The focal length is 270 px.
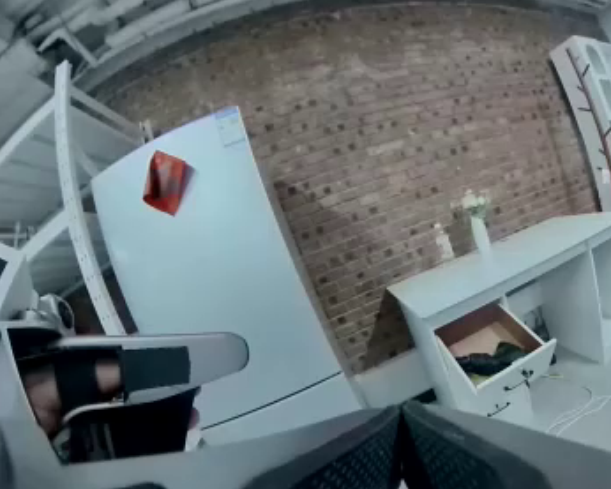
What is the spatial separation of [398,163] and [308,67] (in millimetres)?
708

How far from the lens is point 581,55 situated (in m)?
0.928

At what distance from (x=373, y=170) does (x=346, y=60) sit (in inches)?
25.39

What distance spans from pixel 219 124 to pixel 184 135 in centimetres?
10.4

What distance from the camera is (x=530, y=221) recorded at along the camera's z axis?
1.245 m

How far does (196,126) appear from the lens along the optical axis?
2.514 feet

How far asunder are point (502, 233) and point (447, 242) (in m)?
0.463

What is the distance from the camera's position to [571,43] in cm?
97.4

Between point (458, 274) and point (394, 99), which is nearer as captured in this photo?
point (458, 274)

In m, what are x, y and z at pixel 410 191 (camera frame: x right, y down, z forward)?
(0.527, -0.287, 1.311)

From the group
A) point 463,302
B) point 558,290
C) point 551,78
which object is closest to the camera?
point 463,302

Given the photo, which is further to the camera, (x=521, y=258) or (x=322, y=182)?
(x=322, y=182)

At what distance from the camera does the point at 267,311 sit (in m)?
0.742

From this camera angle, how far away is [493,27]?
1.282 m

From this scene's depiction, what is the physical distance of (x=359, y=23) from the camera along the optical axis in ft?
4.412

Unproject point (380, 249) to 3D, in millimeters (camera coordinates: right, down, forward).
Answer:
(370, 24, 1316)

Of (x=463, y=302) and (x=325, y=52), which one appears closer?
(x=463, y=302)

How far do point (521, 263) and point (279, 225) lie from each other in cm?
84.8

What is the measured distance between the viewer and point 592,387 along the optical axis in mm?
616

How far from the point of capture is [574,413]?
58.2cm

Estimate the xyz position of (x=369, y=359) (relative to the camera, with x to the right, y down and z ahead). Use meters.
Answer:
(0.310, 0.605, 1.309)

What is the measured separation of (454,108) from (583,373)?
162.3 cm

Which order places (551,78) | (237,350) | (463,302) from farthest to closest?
(551,78), (463,302), (237,350)
